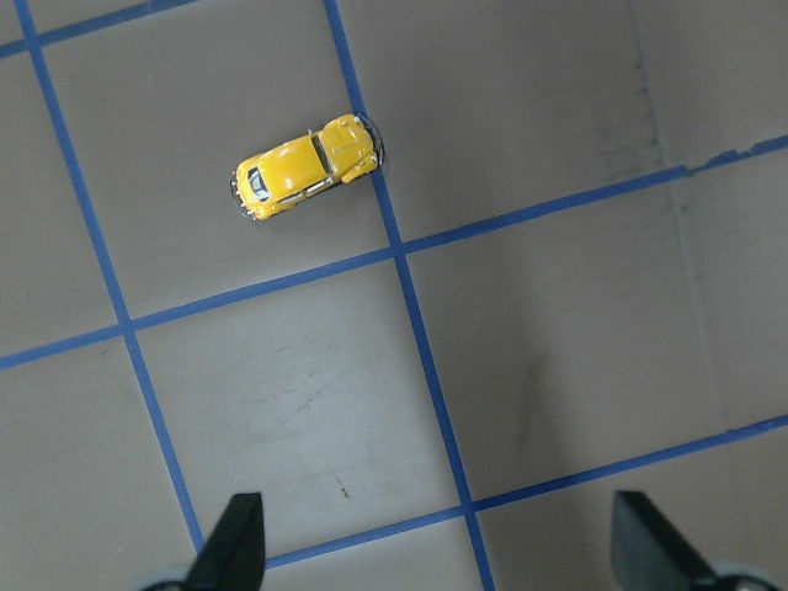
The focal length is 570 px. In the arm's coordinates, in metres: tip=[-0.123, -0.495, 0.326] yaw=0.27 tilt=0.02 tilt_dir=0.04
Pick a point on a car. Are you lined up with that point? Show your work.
Car: at (272, 181)
Spot straight below the gripper: (406, 321)
Error right in the picture ≈ -0.103 m
Error up in the picture ≈ 0.117 m
Picture right, in the arm's axes = (cos(yaw), sin(yaw)) = (cos(0.27), sin(0.27)) = (0.964, 0.267)
Picture up, in the arm's axes = (-sin(yaw), cos(yaw)) = (-0.267, 0.964)
Move = error right × picture right + error up × picture up = -0.103 × (0.964, 0.267) + 0.117 × (-0.267, 0.964) = (-0.131, 0.085) m
Target = tip + move = (-0.123, -0.495) + (-0.131, 0.085) = (-0.254, -0.410) m
Distance to move = √((-0.131)² + 0.085²) = 0.156 m
Lined up (within 0.02 m)? 0.156 ≥ 0.02, so no
